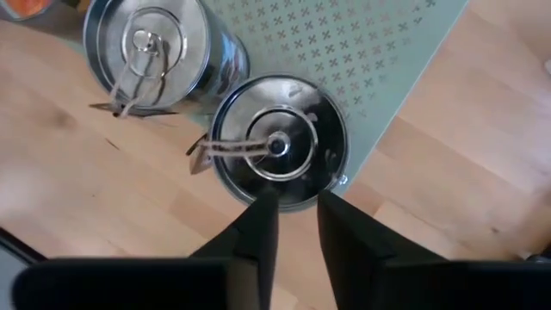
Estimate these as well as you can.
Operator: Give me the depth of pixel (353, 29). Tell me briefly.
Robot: 22.1 centimetres, roughly.
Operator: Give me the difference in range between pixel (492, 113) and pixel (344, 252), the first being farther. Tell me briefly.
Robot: 26.0 centimetres, approximately.
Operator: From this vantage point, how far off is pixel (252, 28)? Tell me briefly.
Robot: I'd say 23.9 centimetres.
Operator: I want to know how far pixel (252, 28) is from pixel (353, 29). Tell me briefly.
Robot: About 8.4 centimetres, straight-line.
